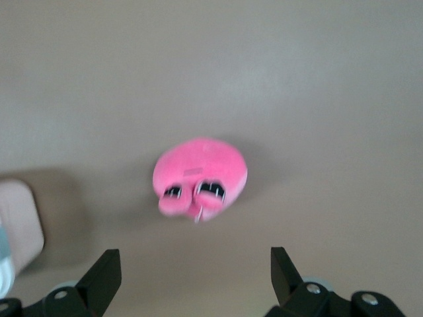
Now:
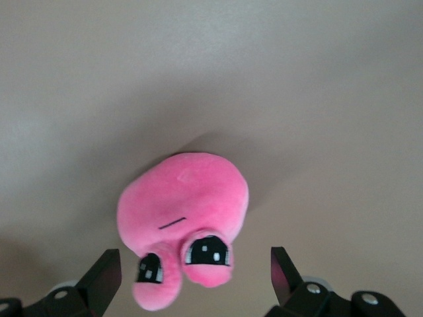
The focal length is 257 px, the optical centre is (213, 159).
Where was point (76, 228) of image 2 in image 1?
[117, 178]
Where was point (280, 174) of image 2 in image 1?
[274, 176]
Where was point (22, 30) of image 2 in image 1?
[133, 41]
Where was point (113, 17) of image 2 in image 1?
[188, 45]
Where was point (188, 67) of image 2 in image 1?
[226, 85]
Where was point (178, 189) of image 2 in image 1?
[202, 152]
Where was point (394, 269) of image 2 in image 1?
[356, 289]
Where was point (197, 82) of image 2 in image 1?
[230, 96]
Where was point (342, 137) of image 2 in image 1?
[325, 159]
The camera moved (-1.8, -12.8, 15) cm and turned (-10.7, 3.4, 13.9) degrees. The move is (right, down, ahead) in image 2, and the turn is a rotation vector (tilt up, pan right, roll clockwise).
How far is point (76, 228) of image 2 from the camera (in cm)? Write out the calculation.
In image 1: (117, 178)
Lens distortion: small
With the camera's turn undone = (117, 178) rotated by (10.7, -3.4, -13.9) degrees = (102, 155)
Parallax in y = 155 - 228 = -73 px
Pixels from centre = 155 - 159 = -4 px
Depth = (focal length * move down - pixels from centre * move ahead) / parallax = (257 * (-12.8) - (-4) * 15) / (-73) = (-3289.6 - (-60)) / (-73) = -3229.6 / (-73) = 44.2 cm
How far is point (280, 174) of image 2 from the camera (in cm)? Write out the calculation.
In image 1: (274, 176)
Lens distortion: small
With the camera's turn undone = (274, 176) rotated by (10.7, -3.4, -13.9) degrees = (255, 115)
Parallax in y = 115 - 174 = -59 px
Pixels from centre = 115 - 159 = -44 px
Depth = (focal length * move down - pixels from centre * move ahead) / parallax = (257 * (-12.8) - (-44) * 15) / (-59) = (-3289.6 - (-660)) / (-59) = -2629.6 / (-59) = 44.6 cm
